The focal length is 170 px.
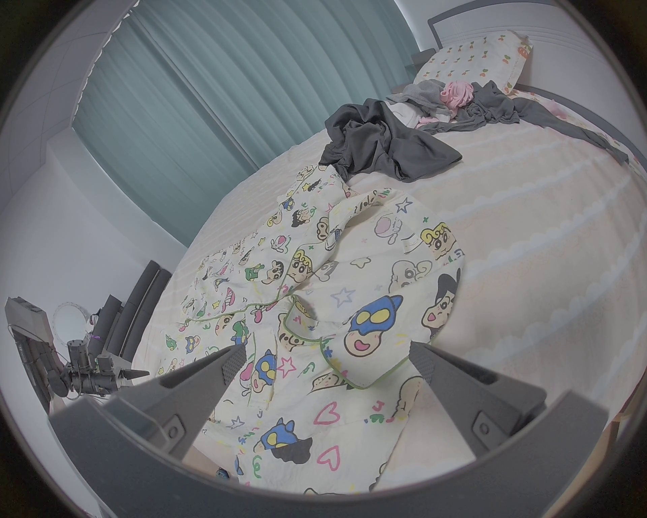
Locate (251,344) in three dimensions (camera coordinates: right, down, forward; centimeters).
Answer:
(-9.5, 11.4, 20.8)

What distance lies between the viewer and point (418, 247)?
17.6 cm

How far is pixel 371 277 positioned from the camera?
0.601 ft

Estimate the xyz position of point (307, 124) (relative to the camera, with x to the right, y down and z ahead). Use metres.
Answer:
(-0.122, -1.063, 1.164)

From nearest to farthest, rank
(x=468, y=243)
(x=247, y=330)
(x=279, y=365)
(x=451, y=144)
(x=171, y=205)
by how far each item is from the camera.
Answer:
(x=468, y=243), (x=279, y=365), (x=247, y=330), (x=451, y=144), (x=171, y=205)

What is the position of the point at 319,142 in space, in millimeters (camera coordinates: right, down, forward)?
(-14, -548, 732)

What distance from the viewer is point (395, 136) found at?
0.854 feet

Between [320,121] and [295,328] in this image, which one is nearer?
[295,328]

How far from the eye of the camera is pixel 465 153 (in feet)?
0.73

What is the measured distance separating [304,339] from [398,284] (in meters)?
0.11

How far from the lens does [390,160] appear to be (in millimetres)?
261

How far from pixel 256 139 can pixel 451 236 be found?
161.1 centimetres

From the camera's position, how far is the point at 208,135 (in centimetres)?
113.3

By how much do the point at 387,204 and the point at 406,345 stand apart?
0.18 metres

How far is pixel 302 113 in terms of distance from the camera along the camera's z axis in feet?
3.60

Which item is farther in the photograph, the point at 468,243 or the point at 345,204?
the point at 345,204

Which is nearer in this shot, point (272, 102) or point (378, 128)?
point (378, 128)

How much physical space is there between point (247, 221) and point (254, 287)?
13.46 inches

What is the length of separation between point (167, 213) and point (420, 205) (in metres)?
2.58

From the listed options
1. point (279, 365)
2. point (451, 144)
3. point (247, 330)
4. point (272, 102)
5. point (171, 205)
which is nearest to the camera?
point (279, 365)

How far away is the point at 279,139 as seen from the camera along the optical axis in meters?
1.24

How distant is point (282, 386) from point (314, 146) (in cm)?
88.5

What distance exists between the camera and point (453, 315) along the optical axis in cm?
12.1
